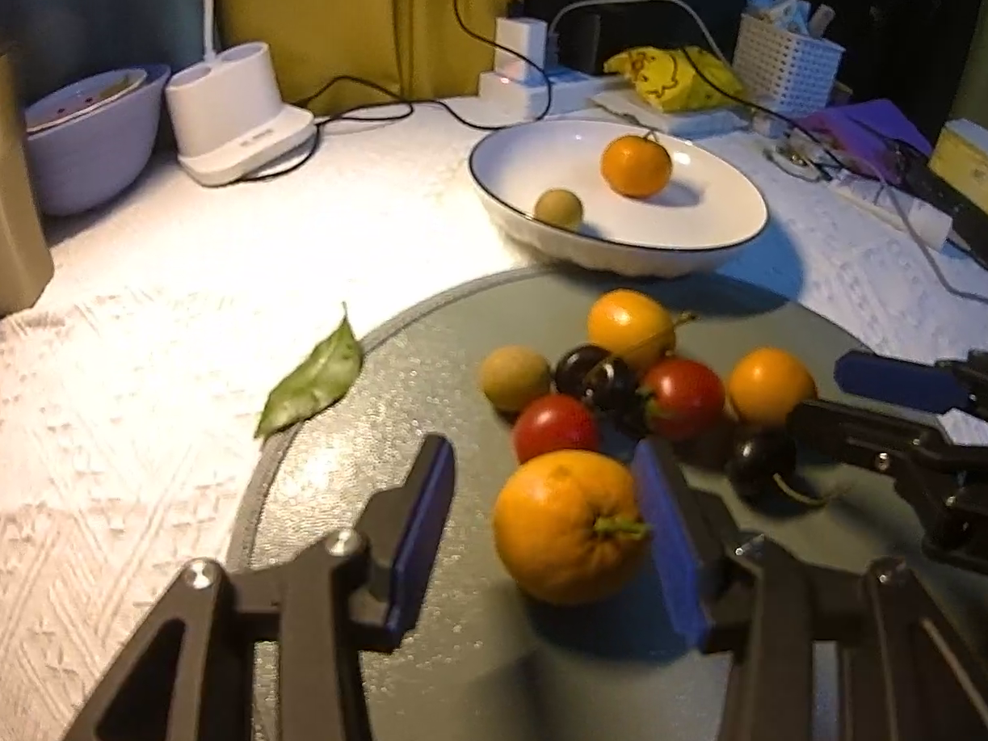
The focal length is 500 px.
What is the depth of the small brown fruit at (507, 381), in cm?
17.1
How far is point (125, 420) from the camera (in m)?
0.146
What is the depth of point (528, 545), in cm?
11.0
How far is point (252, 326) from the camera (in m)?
0.195
